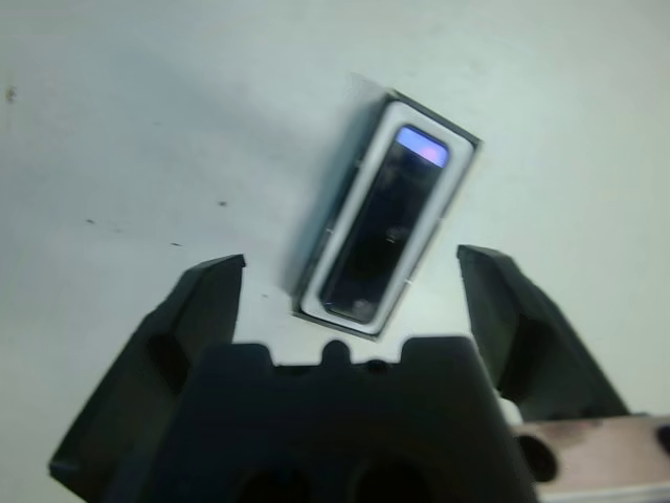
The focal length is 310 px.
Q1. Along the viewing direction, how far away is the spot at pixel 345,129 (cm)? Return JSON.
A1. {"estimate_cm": 14.9}

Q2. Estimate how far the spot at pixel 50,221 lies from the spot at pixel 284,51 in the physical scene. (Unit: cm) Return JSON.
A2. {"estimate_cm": 12.9}

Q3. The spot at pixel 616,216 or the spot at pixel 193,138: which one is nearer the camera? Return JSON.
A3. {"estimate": "spot at pixel 193,138"}

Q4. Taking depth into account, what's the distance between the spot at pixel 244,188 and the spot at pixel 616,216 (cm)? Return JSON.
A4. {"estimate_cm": 22.6}

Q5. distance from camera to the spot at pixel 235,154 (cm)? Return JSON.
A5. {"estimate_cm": 14.4}

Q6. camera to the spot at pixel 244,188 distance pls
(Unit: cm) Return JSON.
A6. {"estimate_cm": 14.9}

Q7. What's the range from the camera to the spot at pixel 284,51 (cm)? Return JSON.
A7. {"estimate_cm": 13.5}

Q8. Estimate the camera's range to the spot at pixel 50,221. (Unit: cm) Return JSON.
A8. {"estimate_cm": 13.8}

